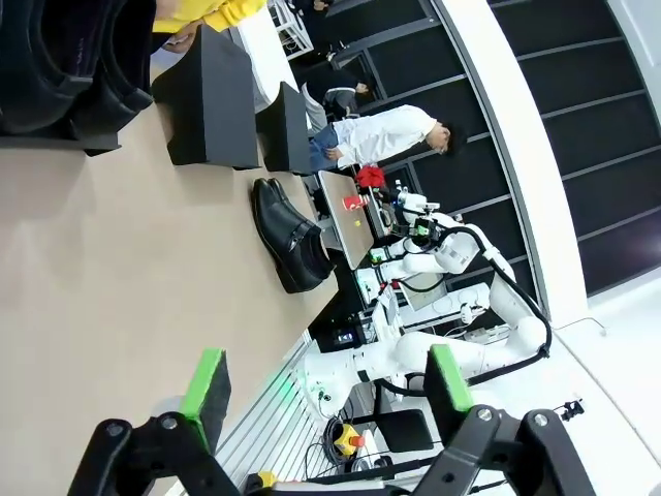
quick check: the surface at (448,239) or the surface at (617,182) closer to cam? the surface at (448,239)
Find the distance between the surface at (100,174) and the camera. roughly 15.3 inches
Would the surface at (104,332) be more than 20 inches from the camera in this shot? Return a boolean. false
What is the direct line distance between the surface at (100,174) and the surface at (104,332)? roughly 7.5 inches
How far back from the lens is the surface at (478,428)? roughly 3.8 inches
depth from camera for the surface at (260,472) roughly 26.1 inches
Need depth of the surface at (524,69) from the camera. roughly 146.5 inches
